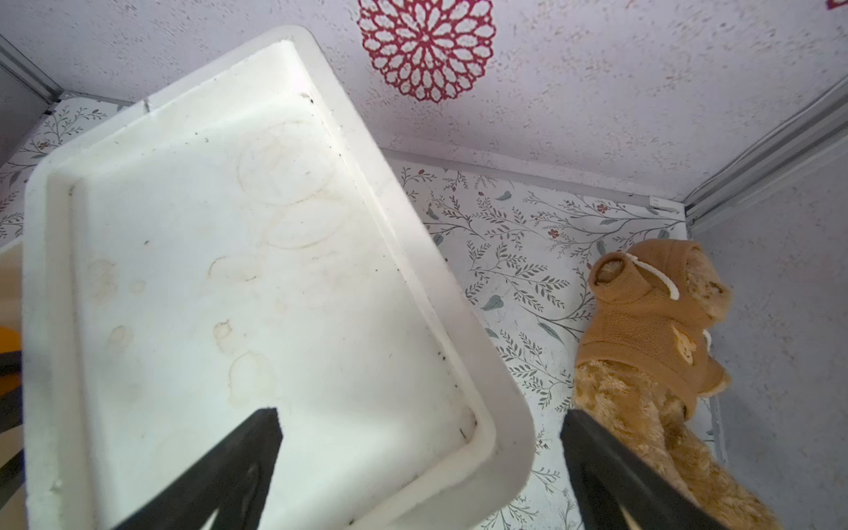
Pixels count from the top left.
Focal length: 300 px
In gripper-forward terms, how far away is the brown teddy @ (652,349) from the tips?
168 mm.
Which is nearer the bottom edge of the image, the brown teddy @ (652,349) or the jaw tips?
The jaw tips.
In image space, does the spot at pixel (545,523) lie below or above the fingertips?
Below.
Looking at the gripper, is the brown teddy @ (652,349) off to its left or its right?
Right.
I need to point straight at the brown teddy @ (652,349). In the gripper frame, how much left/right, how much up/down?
230 mm to the right; 119 mm down.
